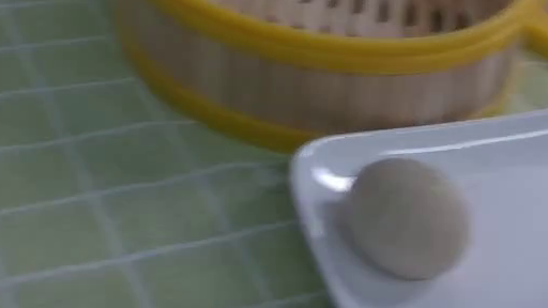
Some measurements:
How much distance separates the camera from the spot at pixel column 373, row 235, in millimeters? It's 383 mm away.
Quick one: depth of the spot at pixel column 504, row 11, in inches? The depth is 18.4 in.
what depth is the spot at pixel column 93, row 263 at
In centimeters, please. 39.1 cm, roughly.
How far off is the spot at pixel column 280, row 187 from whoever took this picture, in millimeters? Somewhere near 445 mm.
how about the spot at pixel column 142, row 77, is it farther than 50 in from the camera No
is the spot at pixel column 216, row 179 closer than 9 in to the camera No
